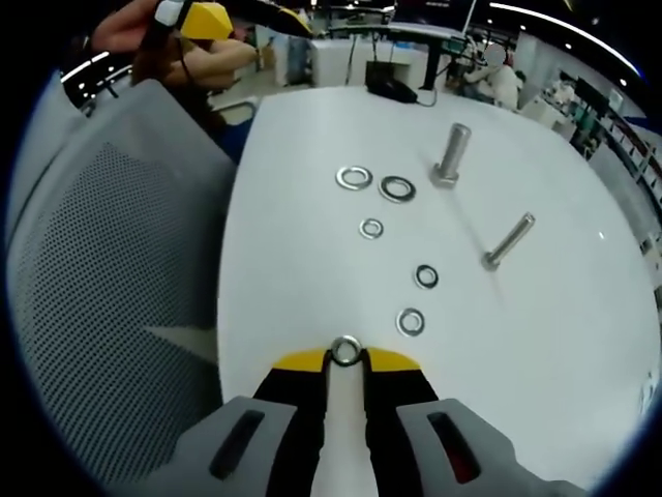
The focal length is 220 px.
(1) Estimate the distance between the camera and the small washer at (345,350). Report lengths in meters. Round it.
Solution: 0.13 m
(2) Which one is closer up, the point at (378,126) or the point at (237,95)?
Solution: the point at (378,126)
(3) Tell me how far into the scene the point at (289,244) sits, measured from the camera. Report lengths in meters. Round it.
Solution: 0.17 m
